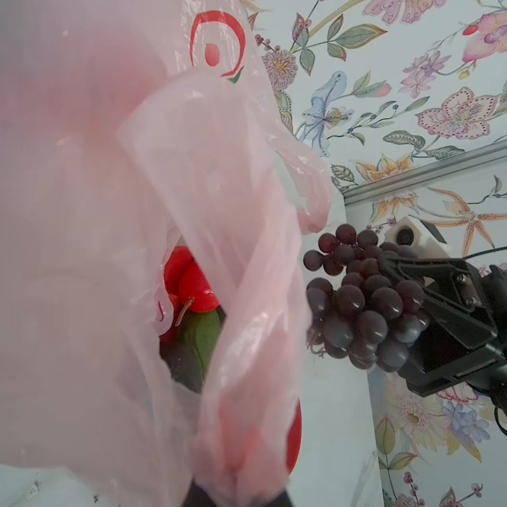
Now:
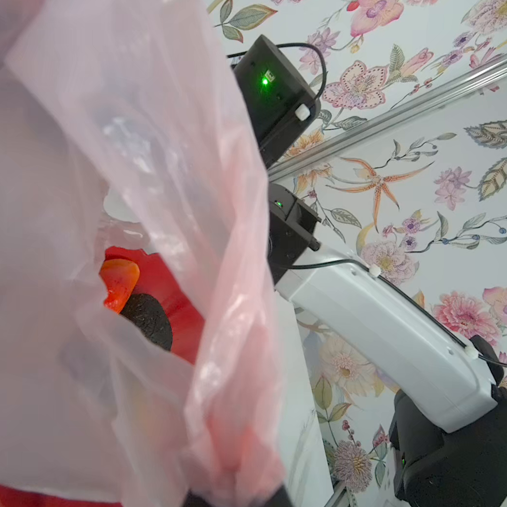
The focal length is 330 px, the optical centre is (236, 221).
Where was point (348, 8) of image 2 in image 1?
[465, 32]
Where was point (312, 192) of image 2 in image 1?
[391, 220]
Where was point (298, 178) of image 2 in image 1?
[377, 204]
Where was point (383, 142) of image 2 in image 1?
[481, 176]
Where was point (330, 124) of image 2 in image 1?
[421, 151]
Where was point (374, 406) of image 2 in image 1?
[444, 464]
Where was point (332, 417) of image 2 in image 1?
[393, 466]
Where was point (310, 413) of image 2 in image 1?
[369, 455]
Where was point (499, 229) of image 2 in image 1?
out of view
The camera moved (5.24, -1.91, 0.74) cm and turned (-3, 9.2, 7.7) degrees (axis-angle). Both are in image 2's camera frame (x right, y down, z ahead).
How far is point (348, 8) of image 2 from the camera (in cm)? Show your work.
Same point in image 1: (465, 32)
Lens distortion: small, but non-square pixels can throw off triangulation
Estimated depth ≈ 60.2 cm
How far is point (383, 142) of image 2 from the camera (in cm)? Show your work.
Same point in image 1: (481, 176)
Lens distortion: small, but non-square pixels can throw off triangulation
Estimated depth ≈ 87.4 cm
